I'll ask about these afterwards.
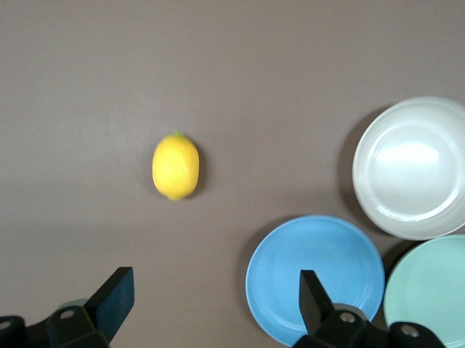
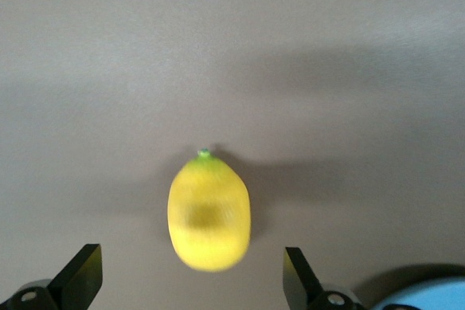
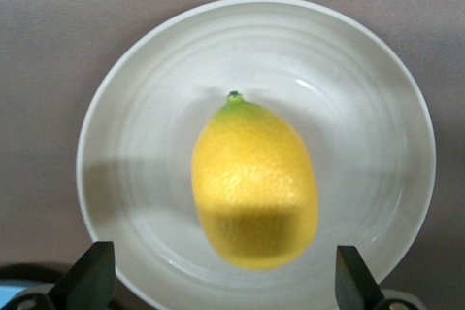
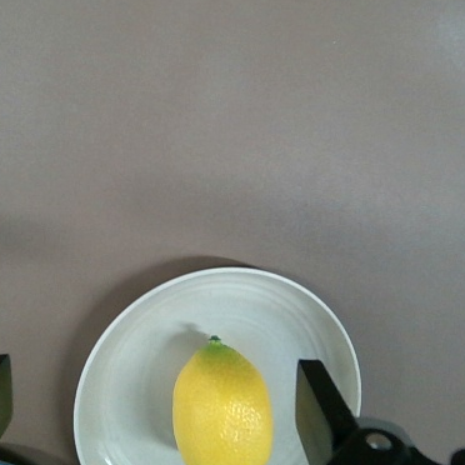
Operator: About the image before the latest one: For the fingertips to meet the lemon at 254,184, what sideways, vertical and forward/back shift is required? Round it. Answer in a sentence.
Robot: Getting the fingertips onto the lemon at 254,184 requires moving 1 cm right, 3 cm up and 0 cm forward.
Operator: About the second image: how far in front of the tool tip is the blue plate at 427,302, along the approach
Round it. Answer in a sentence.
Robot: Counting only the direction the gripper points, the blue plate at 427,302 is ahead of the jaw tips by 8 cm.
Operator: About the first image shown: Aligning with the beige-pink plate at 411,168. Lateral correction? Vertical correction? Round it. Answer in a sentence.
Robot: In the wrist camera view, aligning the jaws with the beige-pink plate at 411,168 takes a move of 27 cm right and 5 cm up.
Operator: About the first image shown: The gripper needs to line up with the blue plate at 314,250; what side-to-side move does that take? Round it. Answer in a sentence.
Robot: With respect to the gripper tips, the lateral displacement of the blue plate at 314,250 is 13 cm right.
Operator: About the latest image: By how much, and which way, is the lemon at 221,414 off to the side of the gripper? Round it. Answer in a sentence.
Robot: The left/right displacement of the lemon at 221,414 relative to the tool tip is 3 cm right.
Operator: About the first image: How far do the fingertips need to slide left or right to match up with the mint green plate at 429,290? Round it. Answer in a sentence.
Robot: The TCP must translate sideways to align with the mint green plate at 429,290, by 30 cm right.
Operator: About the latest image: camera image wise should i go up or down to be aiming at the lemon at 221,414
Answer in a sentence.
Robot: As shown by the wrist cam, the gripper reaches the lemon at 221,414 in aim by moving down.
